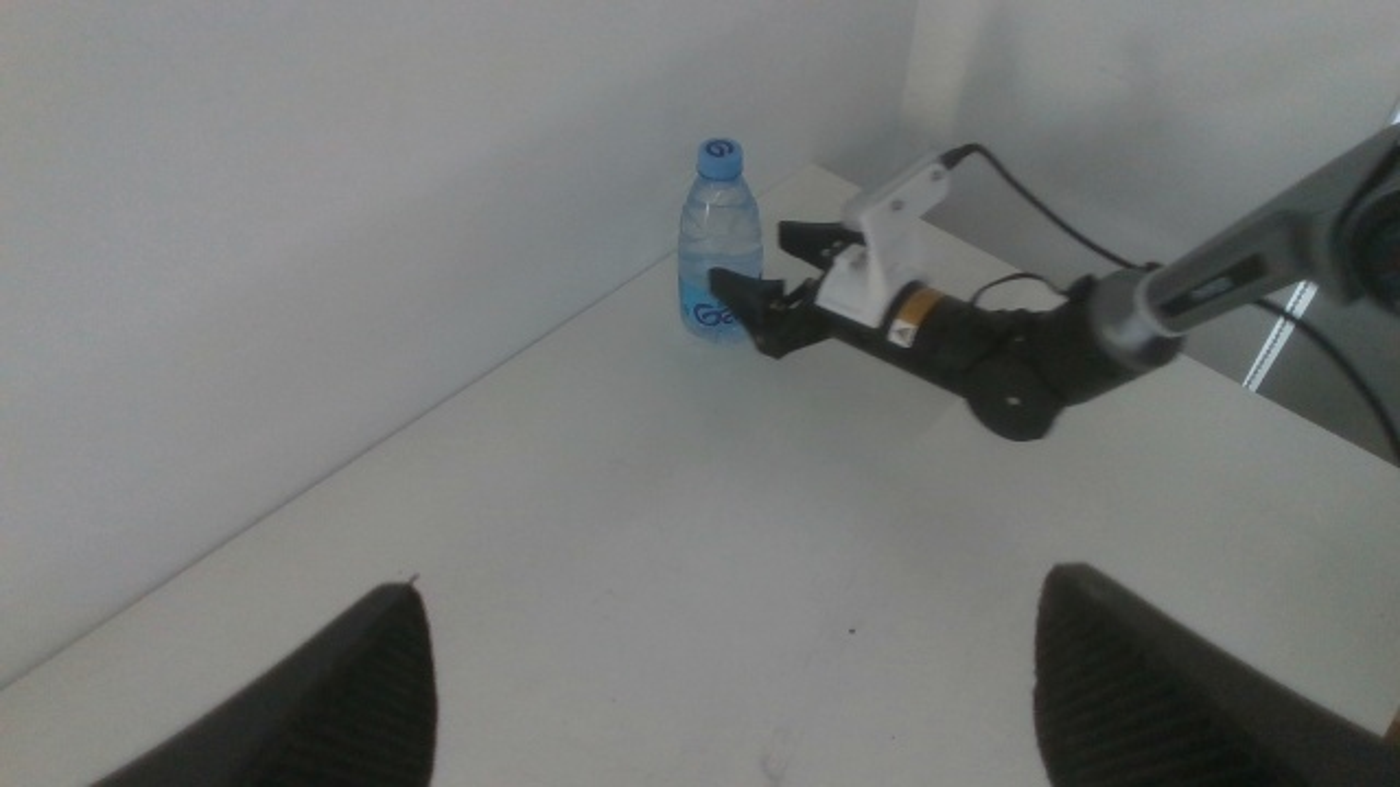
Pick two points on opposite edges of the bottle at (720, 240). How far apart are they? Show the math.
Actual size ≈ 6.0 cm
Edges: (679, 240), (760, 240)
Apparent size = 760 − 679 = 81 px
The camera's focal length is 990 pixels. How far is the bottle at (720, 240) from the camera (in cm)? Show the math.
Distance from the camera = focal length × actual size / apparent size = 990 × 6.0 / 81 = 73.3 cm
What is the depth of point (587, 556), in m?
0.66
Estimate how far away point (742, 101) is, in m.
0.83
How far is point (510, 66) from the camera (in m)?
0.64
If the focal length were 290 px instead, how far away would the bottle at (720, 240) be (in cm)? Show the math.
Distance from the camera = focal length × actual size / apparent size = 290 × 6.0 / 81 = 21.5 cm
